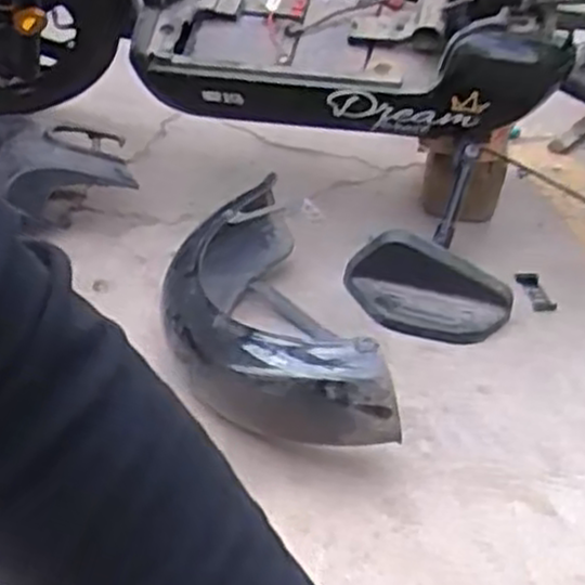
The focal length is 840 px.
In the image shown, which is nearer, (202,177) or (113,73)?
(113,73)

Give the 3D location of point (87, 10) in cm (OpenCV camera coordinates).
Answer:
(-28.3, -38.9, 113.9)

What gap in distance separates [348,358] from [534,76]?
0.484 m

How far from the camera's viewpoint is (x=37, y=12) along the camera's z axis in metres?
1.040

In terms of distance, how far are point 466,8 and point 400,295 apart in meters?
0.363

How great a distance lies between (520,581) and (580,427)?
0.744 ft

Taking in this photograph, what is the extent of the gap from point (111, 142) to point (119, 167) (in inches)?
3.71

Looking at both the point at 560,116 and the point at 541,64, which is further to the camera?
the point at 560,116

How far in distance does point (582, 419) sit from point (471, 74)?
0.420 m

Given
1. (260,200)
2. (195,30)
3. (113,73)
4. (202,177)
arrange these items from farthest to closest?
(202,177)
(113,73)
(195,30)
(260,200)

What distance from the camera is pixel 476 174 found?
114.7 cm

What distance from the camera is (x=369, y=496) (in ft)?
2.531

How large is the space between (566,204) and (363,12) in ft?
1.522

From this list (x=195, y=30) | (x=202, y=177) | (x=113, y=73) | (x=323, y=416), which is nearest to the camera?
(x=323, y=416)

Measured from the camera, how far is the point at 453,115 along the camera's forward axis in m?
1.037

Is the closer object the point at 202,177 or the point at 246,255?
the point at 246,255

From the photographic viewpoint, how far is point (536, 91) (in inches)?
40.73

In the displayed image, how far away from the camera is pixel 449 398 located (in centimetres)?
89.8

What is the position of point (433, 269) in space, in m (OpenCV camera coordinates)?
(0.172, -0.029, 1.019)

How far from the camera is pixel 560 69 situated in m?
1.001

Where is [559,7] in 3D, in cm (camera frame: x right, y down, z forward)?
(34.8, -37.2, 108.3)

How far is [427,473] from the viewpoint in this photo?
2.619 feet

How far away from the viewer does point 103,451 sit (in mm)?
249
